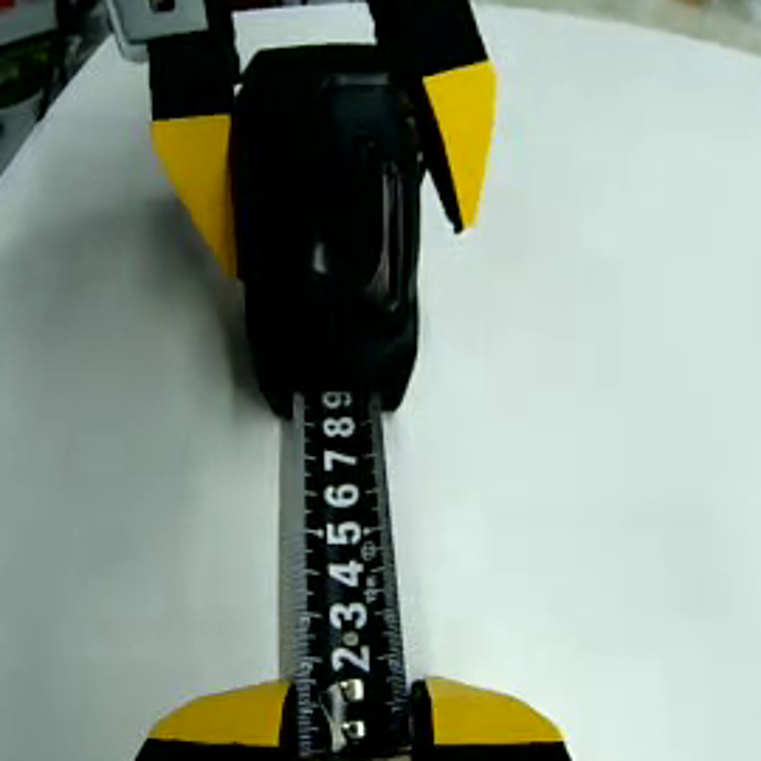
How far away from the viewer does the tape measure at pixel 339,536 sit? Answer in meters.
The tape measure at pixel 339,536 sits about 0.136 meters away.
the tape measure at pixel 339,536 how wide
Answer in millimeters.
That'd be about 23 millimeters.
